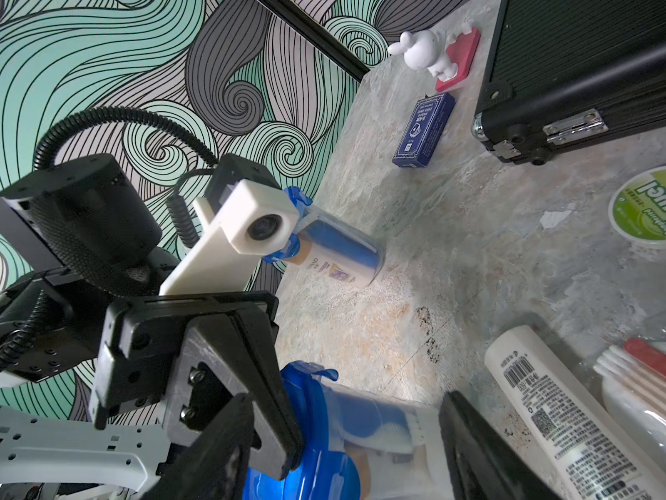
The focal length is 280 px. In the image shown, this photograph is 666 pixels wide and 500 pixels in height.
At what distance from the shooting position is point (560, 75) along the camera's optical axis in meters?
0.182

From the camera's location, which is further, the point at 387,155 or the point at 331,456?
the point at 387,155

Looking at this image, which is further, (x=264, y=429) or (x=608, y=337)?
(x=608, y=337)

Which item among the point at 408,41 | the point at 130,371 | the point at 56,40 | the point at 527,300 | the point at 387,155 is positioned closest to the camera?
the point at 130,371

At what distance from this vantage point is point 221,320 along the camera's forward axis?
15.3 cm

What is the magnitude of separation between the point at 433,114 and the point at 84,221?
36.9 centimetres

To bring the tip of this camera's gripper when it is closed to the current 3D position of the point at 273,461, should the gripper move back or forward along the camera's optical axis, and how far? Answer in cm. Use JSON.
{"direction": "forward", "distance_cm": 3.1}

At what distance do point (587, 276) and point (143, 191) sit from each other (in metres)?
0.728

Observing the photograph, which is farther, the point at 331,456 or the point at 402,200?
the point at 402,200

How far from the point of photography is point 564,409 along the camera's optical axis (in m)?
0.154

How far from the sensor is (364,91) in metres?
0.658

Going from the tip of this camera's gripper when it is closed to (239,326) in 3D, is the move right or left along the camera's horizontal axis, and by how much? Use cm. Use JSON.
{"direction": "left", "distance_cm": 5.5}

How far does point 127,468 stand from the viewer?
14.38 inches

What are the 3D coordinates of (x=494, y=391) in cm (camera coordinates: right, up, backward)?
(12.2, -9.9, -20.9)

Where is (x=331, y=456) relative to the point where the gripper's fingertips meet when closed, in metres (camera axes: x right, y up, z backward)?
(-0.004, -0.039, -0.034)

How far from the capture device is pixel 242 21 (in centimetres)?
61.3

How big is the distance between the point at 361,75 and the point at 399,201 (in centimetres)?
48.2

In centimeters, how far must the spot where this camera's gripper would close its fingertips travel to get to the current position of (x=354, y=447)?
6.7

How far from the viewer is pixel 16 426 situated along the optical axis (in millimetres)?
331

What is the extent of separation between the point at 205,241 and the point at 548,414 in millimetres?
212

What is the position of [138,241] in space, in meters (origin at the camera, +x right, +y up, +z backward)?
(-0.136, 0.006, -0.201)

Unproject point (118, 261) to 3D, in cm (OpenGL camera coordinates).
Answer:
(-14.5, -0.7, -19.5)

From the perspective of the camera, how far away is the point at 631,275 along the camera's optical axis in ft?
0.545

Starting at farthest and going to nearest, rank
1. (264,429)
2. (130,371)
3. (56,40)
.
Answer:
(56,40) > (130,371) > (264,429)

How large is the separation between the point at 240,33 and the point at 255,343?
0.692m

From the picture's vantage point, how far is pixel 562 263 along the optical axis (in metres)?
0.199

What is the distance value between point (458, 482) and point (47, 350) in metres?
0.275
